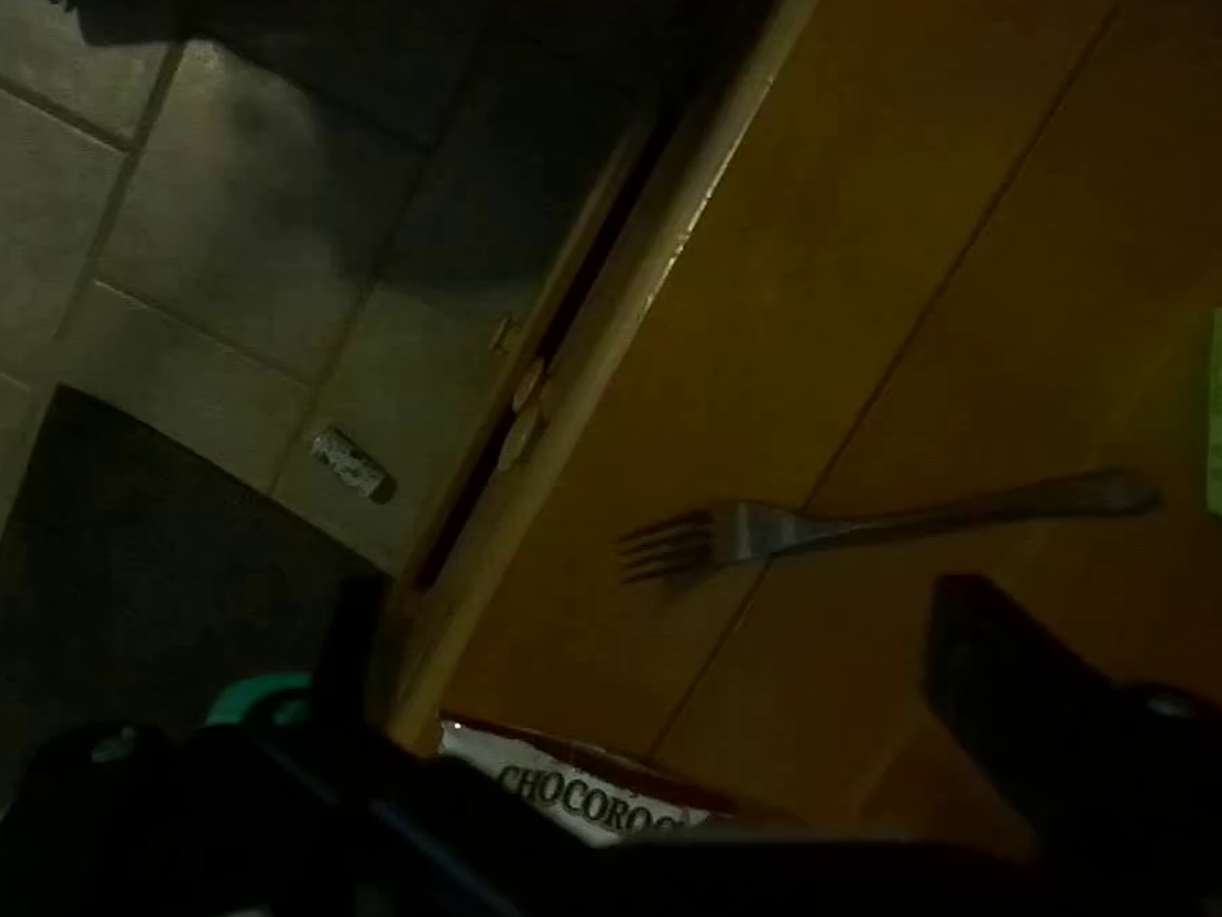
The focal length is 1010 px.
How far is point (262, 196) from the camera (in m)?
1.107
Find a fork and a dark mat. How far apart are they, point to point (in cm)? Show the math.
Fork: pixel (793, 531), depth ≈ 35.7 cm
Dark mat: pixel (137, 587), depth ≈ 124.5 cm
Offset in the image plane ≈ 54.0 cm
Depth offset = 124.5 - 35.7 = 88.8 cm
Total distance = √(offset in the image plane² + depth offset²) = √(54.0² + 88.8²) = 103.9 cm
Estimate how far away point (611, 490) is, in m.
0.365
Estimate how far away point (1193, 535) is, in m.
0.363
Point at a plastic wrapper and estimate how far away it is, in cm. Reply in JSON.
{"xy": [570, 788], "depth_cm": 35.2}
